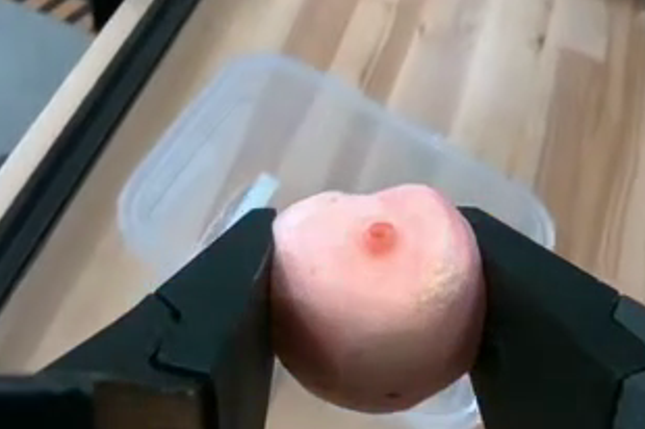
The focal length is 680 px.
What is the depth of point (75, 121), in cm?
37.5
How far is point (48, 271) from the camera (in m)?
0.341
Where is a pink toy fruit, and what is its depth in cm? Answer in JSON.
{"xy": [377, 292], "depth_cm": 8.5}
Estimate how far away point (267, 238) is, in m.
0.093
